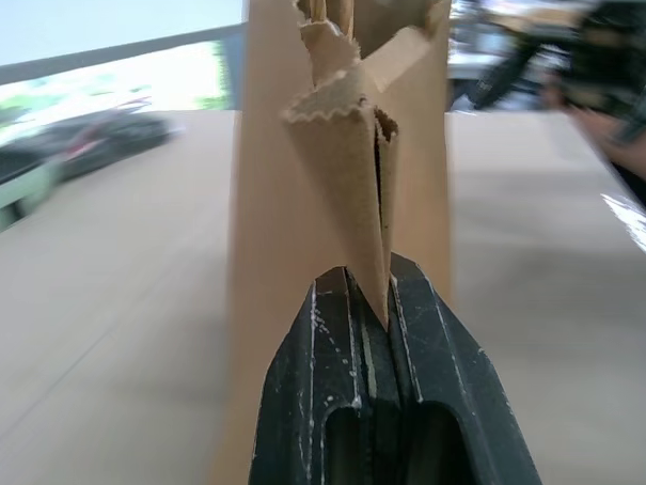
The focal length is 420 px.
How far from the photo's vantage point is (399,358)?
0.06 metres

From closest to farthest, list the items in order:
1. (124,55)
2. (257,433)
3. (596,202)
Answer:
1. (257,433)
2. (596,202)
3. (124,55)

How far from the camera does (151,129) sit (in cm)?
59.6

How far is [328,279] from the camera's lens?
0.243 feet

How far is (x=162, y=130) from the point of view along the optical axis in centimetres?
61.3

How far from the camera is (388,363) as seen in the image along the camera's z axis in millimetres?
62

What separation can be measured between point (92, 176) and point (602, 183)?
0.57 m

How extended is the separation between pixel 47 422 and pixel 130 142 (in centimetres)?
44.8

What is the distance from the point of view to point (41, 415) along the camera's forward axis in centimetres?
21.4

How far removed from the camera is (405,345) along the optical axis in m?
0.06

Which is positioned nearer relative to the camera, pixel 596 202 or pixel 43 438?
pixel 43 438

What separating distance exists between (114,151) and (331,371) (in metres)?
0.59

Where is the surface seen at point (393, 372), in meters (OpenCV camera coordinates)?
(0.010, 0.019, 0.061)

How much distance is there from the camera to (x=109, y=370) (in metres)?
0.24

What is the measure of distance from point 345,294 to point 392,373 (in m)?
0.02

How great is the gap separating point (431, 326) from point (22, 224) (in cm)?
46.7

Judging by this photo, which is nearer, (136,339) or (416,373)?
(416,373)

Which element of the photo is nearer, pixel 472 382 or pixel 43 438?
pixel 472 382

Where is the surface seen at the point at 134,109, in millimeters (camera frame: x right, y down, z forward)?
(-276, -195, 609)

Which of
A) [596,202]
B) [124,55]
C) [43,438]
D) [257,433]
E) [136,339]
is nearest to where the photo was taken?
[257,433]

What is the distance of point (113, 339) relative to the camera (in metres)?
0.26

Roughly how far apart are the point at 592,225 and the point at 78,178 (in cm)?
55.0

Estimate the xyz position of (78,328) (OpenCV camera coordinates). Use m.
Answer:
(-0.160, 0.056, 0.270)
